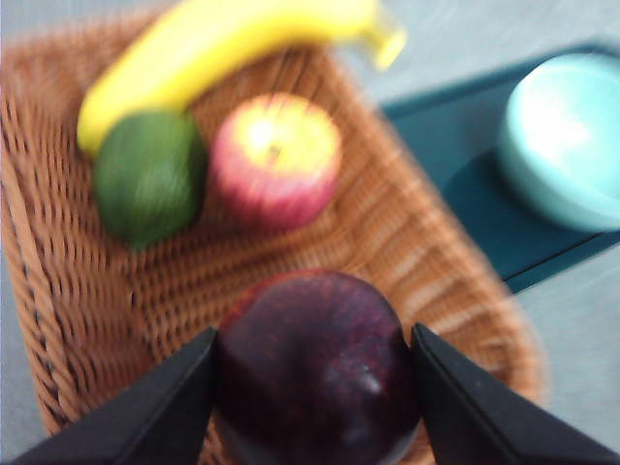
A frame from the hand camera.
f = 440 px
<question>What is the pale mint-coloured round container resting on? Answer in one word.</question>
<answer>Tray</answer>
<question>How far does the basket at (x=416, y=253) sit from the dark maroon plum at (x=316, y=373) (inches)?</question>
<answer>Looks like 5.8 in.</answer>
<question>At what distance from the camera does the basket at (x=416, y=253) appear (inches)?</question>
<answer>About 9.2 in from the camera.</answer>
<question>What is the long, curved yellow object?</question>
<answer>It is a banana.</answer>
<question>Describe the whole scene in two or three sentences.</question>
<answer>A brown woven basket on a grey surface holds a banana, a dark green fruit and a red-and-yellow apple. A round dark maroon object sits between the black gripper fingers in the foreground. To the right, a pale mint-coloured container rests on a dark teal tray.</answer>
